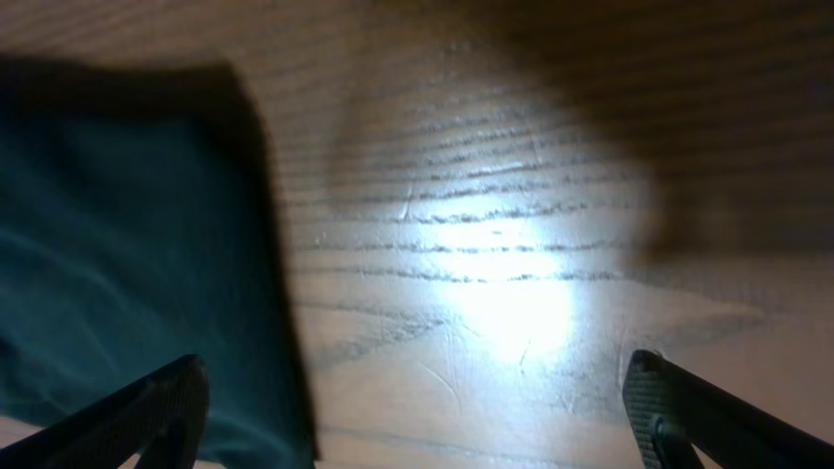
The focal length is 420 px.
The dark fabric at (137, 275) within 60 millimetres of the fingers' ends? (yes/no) No
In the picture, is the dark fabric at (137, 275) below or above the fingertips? Above
